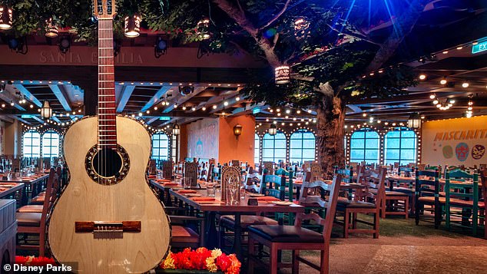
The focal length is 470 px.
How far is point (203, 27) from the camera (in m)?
6.04
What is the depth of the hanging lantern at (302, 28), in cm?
575.8
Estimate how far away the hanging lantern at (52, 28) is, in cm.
530.1
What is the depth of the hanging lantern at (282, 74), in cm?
656.2
